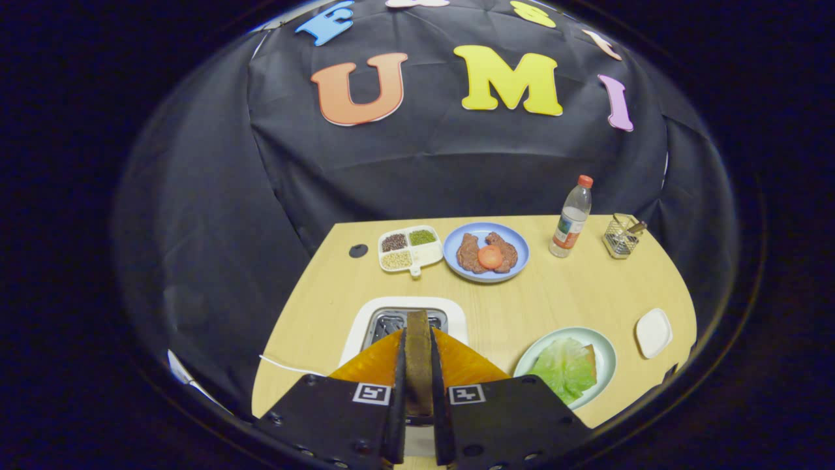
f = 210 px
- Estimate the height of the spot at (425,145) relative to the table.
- Approximately 26.4cm
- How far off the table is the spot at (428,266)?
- Approximately 0.0cm
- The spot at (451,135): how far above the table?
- Approximately 29.7cm
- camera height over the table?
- Approximately 35.4cm
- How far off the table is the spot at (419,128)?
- Approximately 32.9cm
